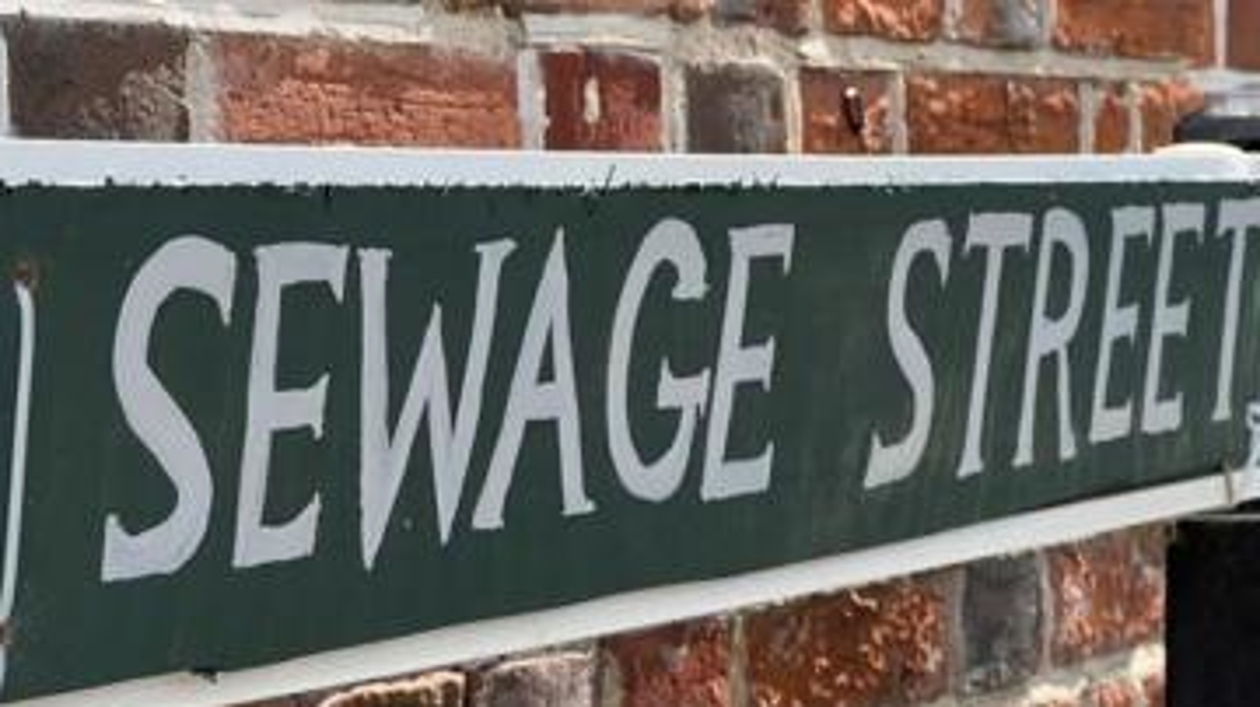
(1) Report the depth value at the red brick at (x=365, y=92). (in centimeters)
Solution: The camera is 186.0 cm from the red brick at (x=365, y=92).
